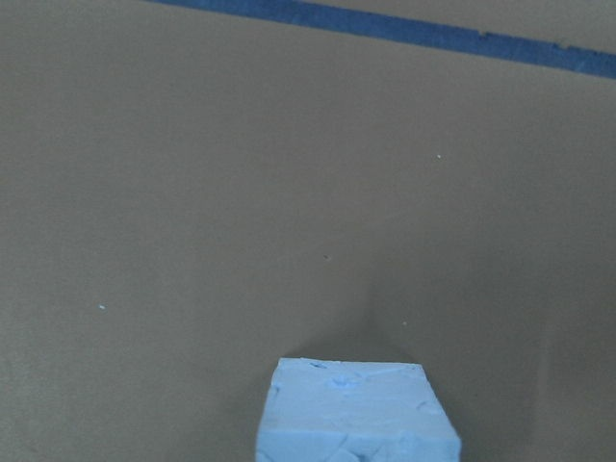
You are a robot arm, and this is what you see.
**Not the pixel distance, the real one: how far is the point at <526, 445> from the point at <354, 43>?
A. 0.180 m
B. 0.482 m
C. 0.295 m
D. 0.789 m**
A

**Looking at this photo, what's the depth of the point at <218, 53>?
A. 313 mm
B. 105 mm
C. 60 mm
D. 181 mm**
D

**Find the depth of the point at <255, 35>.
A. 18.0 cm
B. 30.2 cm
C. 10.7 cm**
A

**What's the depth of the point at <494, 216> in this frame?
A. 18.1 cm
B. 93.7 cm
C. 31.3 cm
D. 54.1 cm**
A

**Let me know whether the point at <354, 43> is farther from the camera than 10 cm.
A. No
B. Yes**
B

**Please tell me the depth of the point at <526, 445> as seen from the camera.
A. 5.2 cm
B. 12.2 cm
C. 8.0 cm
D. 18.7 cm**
D

